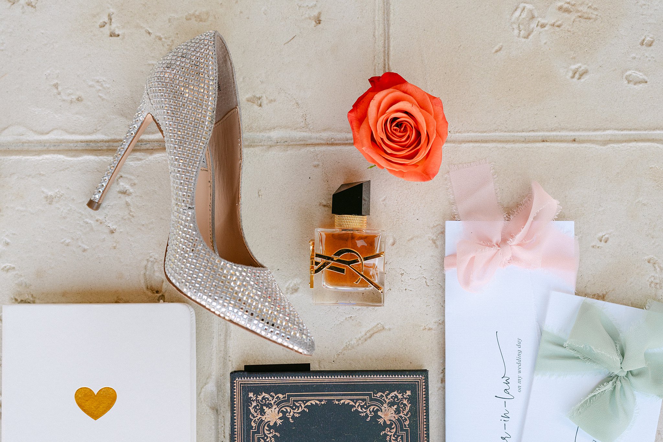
- Determine whether the perfume bottle seen at (349, 252) is wider than 3 centimetres. (Y/N)
= Y
- Determine whether the pink silk ribbon bow seen at (504, 231) is wider than 20 centimetres. (Y/N)
= N
- Determine whether the orange rose bloom is wider than 4 centimetres. (Y/N)
= Y
- Determine whether the black perfume cap is wider than 1 centimetre. (Y/N)
= Y
- What's the physical length of the perfume bottle seen at (349, 252) in cm? Leave out the unit.
= 8.8
